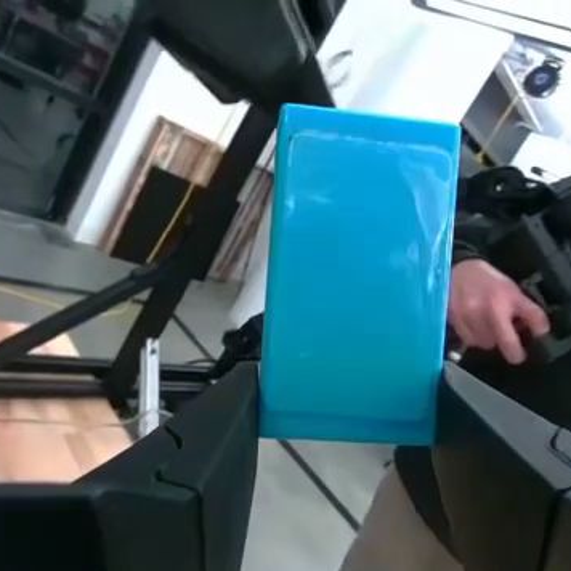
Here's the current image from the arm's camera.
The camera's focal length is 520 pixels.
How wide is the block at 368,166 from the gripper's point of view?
3.4 centimetres
